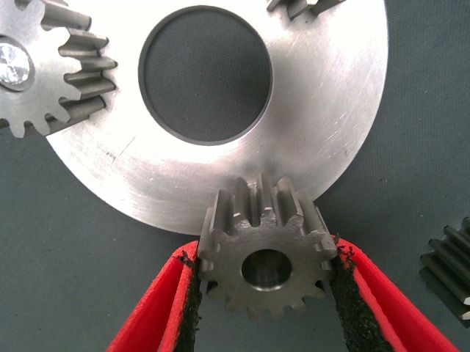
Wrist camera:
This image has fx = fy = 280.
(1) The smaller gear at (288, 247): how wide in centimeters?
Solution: 3.8 centimeters
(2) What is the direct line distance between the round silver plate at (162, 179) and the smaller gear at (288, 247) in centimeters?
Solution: 6.5 centimeters
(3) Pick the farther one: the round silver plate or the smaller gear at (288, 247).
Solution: The round silver plate
